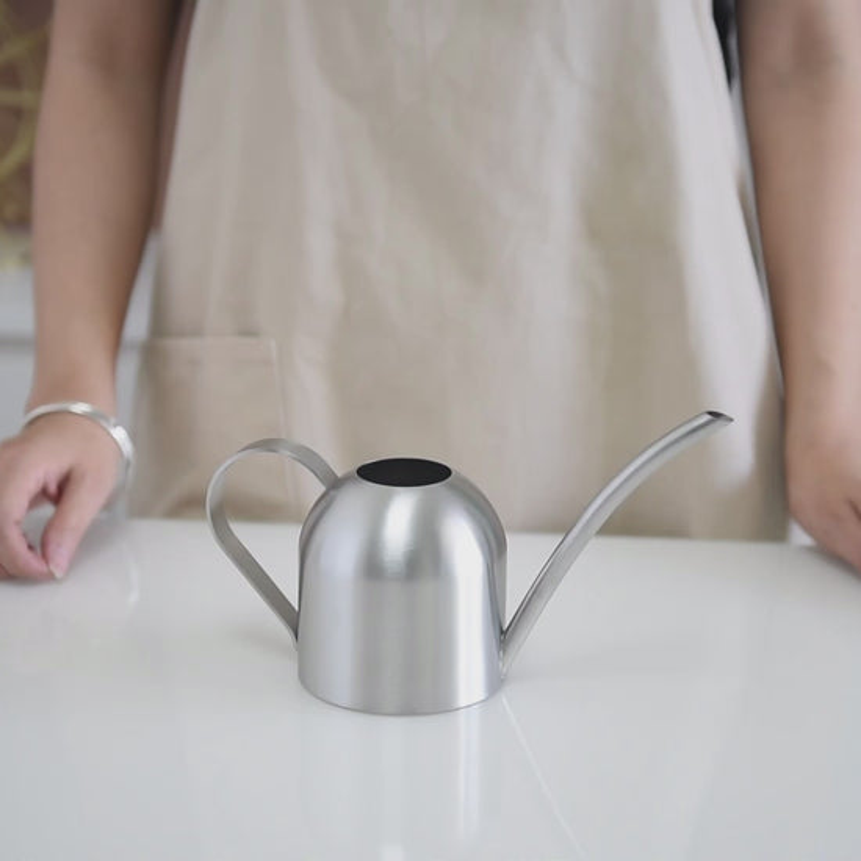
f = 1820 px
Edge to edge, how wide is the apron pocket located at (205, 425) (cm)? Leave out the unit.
12.7
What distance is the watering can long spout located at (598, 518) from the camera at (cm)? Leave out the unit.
92.4
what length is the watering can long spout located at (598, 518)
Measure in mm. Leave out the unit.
165
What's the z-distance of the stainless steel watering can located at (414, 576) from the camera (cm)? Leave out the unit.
90.1
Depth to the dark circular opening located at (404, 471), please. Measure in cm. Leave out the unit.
95.0
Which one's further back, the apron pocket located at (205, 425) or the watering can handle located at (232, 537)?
apron pocket
